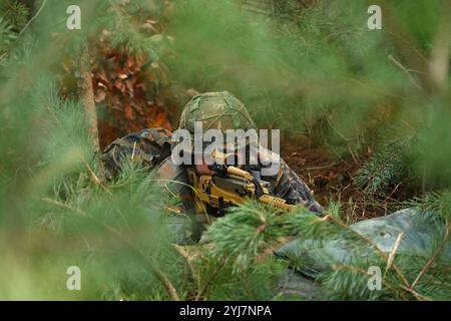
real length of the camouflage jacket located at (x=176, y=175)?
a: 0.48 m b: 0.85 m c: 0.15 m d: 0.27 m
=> b
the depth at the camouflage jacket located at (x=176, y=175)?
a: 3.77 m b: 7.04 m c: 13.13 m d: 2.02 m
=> a
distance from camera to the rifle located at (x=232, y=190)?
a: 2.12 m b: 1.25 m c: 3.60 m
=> c
